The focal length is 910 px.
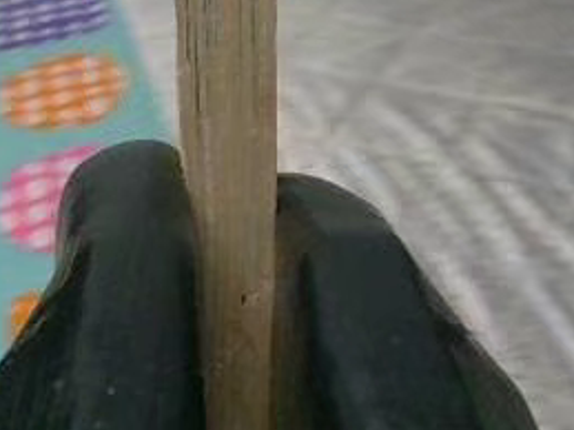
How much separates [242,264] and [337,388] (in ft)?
0.067

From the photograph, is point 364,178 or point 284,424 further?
point 364,178

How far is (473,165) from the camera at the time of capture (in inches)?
27.14

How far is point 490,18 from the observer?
33.47 inches

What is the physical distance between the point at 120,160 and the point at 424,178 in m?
0.602

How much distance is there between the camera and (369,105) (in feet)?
2.477

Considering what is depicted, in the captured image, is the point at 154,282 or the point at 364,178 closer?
the point at 154,282

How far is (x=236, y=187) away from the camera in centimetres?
8.3

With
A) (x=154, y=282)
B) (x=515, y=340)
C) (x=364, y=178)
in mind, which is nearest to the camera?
(x=154, y=282)

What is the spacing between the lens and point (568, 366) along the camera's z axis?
1.791 ft

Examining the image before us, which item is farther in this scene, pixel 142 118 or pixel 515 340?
pixel 142 118

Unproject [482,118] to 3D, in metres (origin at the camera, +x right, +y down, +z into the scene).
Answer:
(0.151, -0.077, 0.732)

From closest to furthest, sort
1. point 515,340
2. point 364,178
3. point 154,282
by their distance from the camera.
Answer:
point 154,282, point 515,340, point 364,178

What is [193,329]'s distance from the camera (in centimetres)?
6.9

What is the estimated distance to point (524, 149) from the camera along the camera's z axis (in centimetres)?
70.0

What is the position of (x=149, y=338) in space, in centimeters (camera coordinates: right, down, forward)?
(-1.0, 0.9, 6.6)

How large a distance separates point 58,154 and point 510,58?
0.393 m

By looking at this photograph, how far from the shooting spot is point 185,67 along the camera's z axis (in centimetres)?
8.3

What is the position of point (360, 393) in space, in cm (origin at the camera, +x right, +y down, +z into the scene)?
(0.5, 1.2, 6.5)

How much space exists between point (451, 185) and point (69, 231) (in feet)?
1.999

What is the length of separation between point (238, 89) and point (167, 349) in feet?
0.089

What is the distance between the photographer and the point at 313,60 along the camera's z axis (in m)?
0.811
